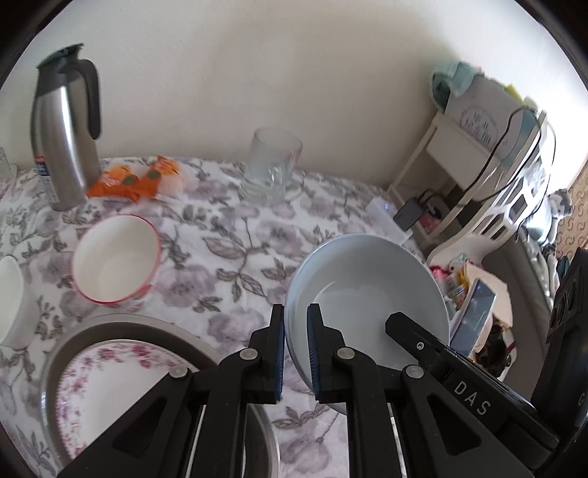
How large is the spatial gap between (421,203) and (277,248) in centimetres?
30.3

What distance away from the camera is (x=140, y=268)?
0.770 ft

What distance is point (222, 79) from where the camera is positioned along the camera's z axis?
313mm

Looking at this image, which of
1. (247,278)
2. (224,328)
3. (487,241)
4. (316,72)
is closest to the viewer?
(224,328)

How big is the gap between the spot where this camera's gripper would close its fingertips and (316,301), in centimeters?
2.0

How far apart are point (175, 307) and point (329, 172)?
48.0 cm

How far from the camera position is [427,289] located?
0.462 ft

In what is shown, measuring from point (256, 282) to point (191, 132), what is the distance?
0.341m

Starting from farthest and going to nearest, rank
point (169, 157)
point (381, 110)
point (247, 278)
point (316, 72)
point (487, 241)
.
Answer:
point (487, 241), point (381, 110), point (169, 157), point (316, 72), point (247, 278)

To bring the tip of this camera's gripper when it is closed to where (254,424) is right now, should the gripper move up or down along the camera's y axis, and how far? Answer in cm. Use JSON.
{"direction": "down", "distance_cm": 10.5}

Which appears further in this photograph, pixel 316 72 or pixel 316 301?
pixel 316 72

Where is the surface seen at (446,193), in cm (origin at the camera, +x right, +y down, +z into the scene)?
(59.7, -22.9, 70.9)

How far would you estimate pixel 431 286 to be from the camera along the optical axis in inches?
5.47

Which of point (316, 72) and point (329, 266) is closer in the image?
point (329, 266)

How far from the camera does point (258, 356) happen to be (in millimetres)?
77

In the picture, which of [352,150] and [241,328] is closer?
[241,328]

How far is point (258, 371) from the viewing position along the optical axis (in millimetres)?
74

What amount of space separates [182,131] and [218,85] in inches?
4.75

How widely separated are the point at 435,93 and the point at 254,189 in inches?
19.32

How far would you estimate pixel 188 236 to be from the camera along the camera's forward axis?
0.287 meters

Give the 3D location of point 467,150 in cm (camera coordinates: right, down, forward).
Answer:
(39.6, -23.3, 35.8)

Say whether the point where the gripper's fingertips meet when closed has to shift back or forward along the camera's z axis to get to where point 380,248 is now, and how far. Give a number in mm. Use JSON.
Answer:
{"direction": "forward", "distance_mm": 21}

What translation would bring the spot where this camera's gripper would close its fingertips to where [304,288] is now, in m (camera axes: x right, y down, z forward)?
(0.007, -0.013, 0.003)

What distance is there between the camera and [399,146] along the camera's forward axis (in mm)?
516

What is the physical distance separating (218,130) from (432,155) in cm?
51.9

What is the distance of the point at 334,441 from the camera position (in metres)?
0.190

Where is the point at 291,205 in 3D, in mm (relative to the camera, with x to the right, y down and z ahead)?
(-2, -84, 400)
